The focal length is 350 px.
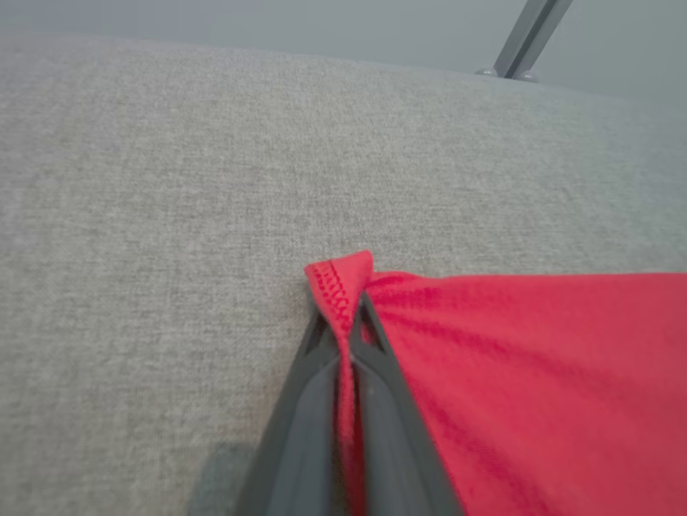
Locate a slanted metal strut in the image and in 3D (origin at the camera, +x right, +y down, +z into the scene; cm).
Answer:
(528, 36), at (25.8, -31.0, 48.6)

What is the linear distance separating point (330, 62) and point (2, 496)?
21.2 cm

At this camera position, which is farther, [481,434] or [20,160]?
[20,160]

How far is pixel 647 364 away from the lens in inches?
4.14

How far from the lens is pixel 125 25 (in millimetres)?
403

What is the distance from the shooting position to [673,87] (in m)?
0.560

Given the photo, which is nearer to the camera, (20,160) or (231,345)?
(231,345)

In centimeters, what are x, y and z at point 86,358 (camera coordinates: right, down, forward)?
(-6.1, 2.4, 8.3)

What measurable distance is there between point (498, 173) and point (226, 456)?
0.485ft

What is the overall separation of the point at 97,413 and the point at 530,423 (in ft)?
0.350

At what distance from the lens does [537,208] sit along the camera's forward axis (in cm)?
14.6

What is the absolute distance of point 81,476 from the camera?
69mm

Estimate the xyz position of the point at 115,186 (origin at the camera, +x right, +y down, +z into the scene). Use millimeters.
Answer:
(-73, -23, 114)

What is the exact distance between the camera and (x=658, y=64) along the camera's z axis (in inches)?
20.63

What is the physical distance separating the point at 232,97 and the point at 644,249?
7.44 inches

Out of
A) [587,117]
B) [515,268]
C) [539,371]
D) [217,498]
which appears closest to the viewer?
[217,498]

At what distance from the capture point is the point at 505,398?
0.308 feet

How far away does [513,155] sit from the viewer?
16.8cm
